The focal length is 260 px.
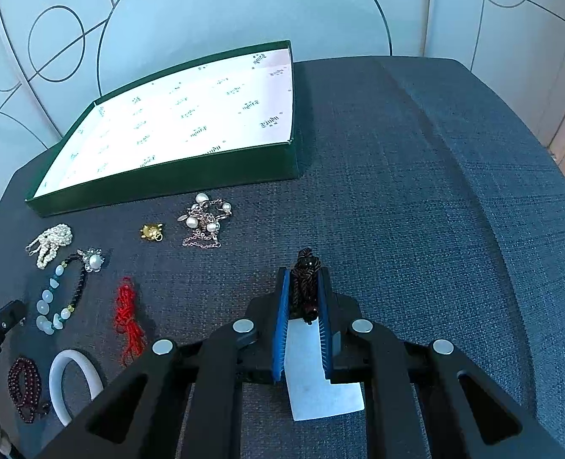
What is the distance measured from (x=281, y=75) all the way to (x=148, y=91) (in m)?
0.203

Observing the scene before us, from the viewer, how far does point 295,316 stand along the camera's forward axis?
11.9cm

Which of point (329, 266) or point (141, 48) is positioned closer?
point (329, 266)

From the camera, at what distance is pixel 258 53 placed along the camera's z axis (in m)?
0.275

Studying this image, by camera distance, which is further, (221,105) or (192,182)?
(221,105)

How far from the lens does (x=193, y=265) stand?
16.1 centimetres

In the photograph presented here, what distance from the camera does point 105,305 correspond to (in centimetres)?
15.4

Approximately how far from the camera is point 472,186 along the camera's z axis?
15.6cm

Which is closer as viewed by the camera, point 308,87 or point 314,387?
point 314,387

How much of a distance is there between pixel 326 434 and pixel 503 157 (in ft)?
0.820

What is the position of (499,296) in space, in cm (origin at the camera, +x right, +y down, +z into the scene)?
(13.0, 4.4, 11.3)

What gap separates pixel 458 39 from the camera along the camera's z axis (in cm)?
29.2

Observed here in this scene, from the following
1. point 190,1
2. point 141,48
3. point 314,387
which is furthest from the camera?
point 141,48

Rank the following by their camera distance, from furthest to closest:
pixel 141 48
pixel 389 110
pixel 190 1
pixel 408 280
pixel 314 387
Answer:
pixel 141 48, pixel 190 1, pixel 389 110, pixel 408 280, pixel 314 387

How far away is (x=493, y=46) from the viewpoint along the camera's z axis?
11.26 inches

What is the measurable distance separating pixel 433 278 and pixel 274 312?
3.83 inches

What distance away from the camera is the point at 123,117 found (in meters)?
0.305

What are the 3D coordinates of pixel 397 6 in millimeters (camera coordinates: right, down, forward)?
(160, -324, 246)

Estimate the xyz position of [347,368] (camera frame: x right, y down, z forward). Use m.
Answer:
(0.017, 0.040, 0.065)

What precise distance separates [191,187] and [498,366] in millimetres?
239

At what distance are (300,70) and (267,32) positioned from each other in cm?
9.3

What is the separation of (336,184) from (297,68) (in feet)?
0.680

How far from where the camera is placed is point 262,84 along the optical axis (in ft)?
0.876
